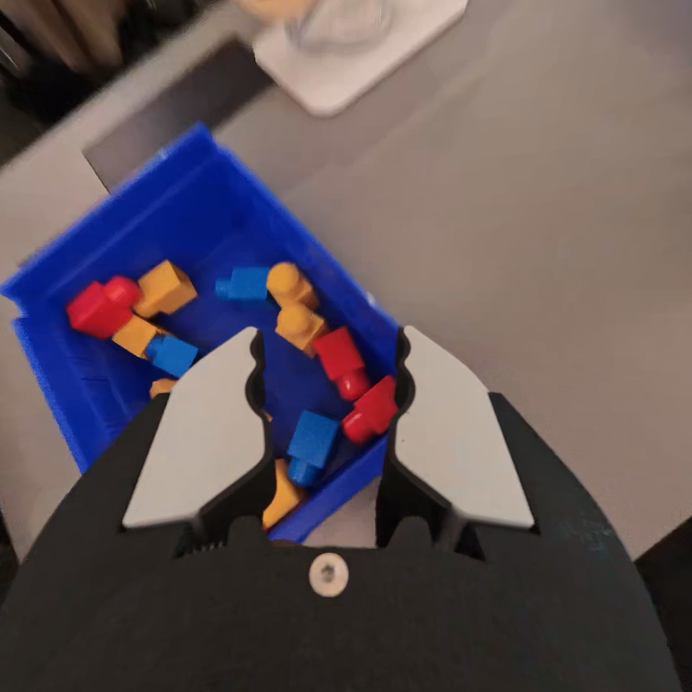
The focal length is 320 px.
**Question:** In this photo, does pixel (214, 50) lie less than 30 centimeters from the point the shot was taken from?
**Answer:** No.

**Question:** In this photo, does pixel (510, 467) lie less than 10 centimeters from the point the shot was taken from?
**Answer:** Yes.

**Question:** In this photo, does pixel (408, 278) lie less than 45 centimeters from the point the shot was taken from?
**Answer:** Yes.

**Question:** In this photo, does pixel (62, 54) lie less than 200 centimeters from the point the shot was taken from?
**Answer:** Yes.

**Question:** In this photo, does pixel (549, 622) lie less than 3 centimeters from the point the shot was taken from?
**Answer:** No.

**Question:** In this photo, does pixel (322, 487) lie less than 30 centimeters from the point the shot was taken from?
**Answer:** Yes.

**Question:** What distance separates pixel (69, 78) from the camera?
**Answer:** It's about 125.1 centimeters away.

